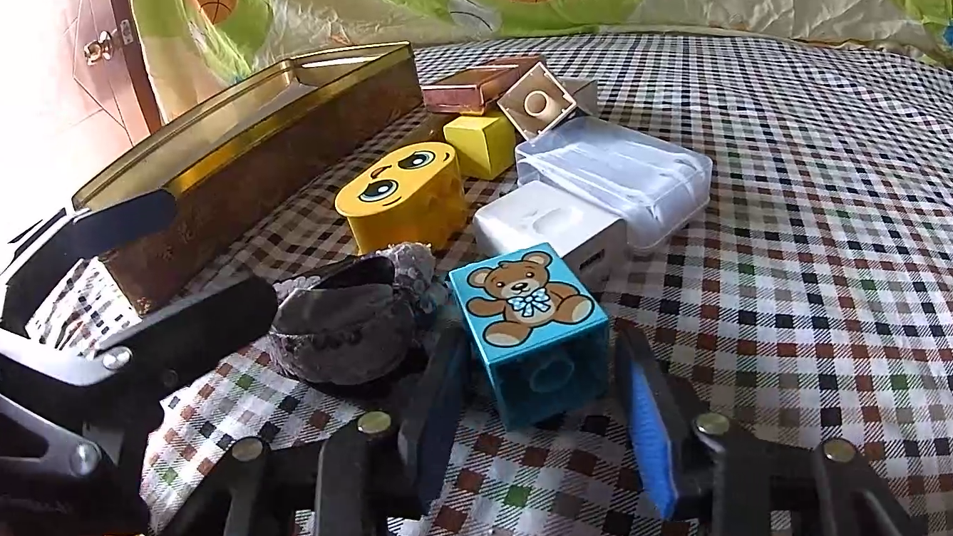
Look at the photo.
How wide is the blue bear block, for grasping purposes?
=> Close to 32 mm.
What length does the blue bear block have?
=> Probably 47 mm.
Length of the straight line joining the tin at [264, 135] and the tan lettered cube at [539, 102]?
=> Somewhere around 160 mm.
